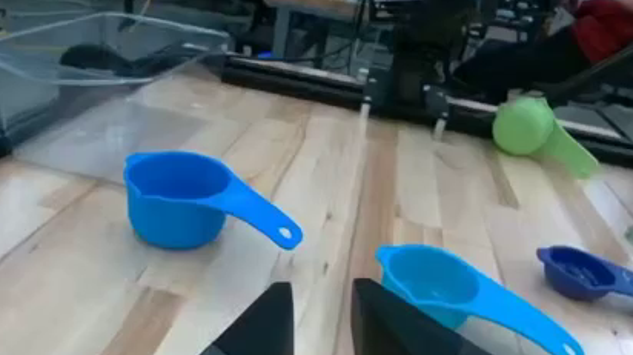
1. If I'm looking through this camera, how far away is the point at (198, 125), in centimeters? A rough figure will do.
Around 58 cm.
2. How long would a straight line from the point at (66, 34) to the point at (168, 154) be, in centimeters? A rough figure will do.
Around 25 cm.
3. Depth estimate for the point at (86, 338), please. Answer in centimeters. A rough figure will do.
Around 27 cm.
